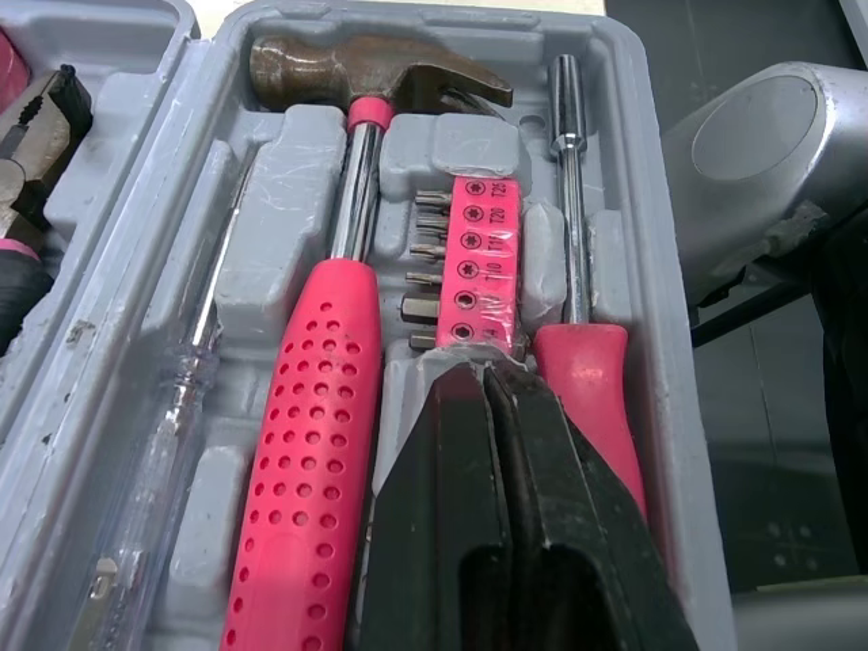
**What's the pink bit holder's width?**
0.6in

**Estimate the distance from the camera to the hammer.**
3.9in

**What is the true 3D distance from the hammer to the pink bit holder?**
1.7in

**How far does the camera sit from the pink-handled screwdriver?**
4.0in

